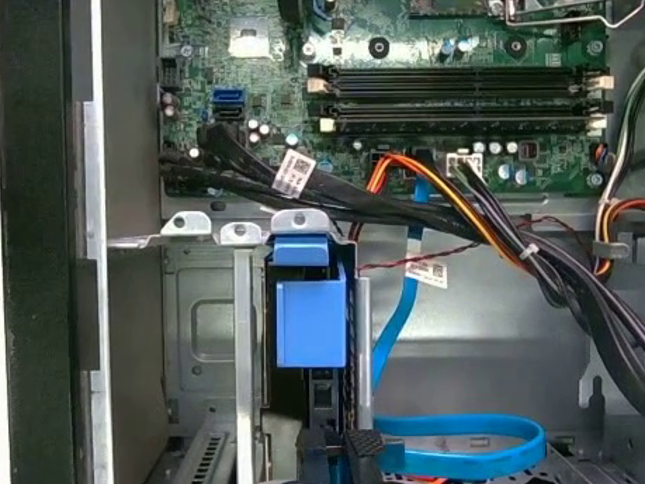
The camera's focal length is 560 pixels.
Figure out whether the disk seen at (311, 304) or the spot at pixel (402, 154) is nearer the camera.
the disk seen at (311, 304)
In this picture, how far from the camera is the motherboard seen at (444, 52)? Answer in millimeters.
About 302 millimeters.
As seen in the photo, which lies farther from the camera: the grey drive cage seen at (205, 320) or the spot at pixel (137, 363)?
The grey drive cage seen at (205, 320), I'd say.
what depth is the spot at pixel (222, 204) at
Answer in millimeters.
Depth: 317 millimeters.
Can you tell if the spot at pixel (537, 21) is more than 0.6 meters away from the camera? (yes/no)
No.
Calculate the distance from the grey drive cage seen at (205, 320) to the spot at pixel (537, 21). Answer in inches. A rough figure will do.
I get 10 inches.
